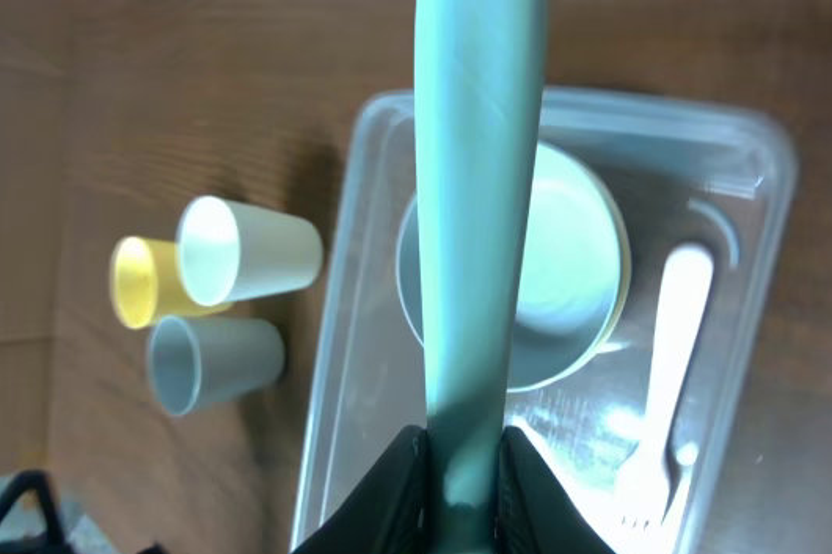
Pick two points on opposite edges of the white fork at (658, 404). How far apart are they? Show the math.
Physical size ≈ 15.2 cm
Edge pixels: (635, 528), (690, 243)
Size in pixels = √((690 − 635)² + (528 − 243)²) = 290 px
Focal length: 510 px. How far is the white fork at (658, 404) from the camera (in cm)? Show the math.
Depth = focal length × physical size ÷ size in pixels = 510 × 15.2 ÷ 290 = 26.7 cm
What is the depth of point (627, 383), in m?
0.271
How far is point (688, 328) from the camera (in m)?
0.251
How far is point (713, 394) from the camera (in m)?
0.247
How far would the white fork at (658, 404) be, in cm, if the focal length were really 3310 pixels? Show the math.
Depth = focal length × physical size ÷ size in pixels = 3310 × 15.2 ÷ 290 = 173.5 cm
